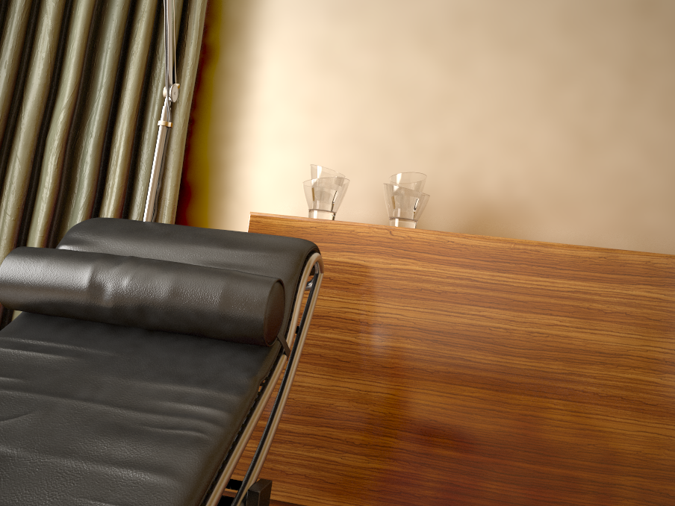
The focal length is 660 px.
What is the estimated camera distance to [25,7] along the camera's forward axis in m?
2.07

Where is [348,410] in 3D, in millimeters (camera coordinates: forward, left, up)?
(1939, -32, -446)

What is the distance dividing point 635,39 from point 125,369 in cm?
205

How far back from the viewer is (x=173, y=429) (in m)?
1.10

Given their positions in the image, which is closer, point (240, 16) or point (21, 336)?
point (21, 336)

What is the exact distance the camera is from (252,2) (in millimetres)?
2576

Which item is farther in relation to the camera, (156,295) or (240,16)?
(240,16)

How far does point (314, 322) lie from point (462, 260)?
18.5 inches

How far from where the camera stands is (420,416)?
190 centimetres

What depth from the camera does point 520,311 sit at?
187 centimetres

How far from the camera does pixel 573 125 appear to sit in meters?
2.31

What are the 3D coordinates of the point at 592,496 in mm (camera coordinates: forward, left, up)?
(1801, -674, -640)

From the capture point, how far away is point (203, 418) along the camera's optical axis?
44.2 inches

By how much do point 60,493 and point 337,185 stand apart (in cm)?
132

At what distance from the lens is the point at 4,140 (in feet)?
7.01

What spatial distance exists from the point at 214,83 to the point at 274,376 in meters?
1.62

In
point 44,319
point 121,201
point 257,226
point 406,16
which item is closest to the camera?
point 44,319

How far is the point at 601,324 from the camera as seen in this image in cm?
183

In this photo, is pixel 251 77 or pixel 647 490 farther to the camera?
pixel 251 77

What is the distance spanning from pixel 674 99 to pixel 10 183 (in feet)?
7.38

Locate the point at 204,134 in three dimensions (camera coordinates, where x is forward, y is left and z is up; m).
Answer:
(2.57, 0.52, 0.46)

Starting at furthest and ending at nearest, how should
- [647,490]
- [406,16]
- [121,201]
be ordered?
[406,16] → [121,201] → [647,490]

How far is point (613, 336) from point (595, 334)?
5 cm
